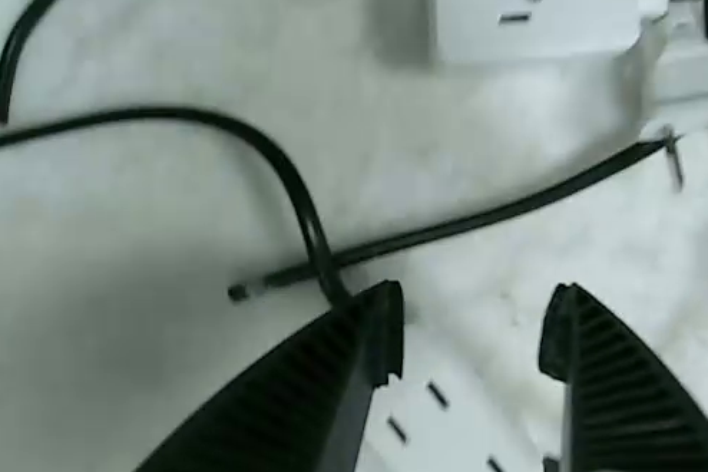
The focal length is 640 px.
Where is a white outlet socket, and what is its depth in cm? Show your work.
Location: (439, 432)
Edges: (392, 471), (486, 393)
Apparent span = √((486 − 392)² + (471 − 393)²) = 122 px
True span ≈ 2.9 cm
Distance from the camera = focal length × true span ÷ apparent span = 640 × 2.9 ÷ 122 = 15.2 cm
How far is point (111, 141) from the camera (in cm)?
16.2
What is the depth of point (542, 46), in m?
0.148
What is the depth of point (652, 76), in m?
0.155
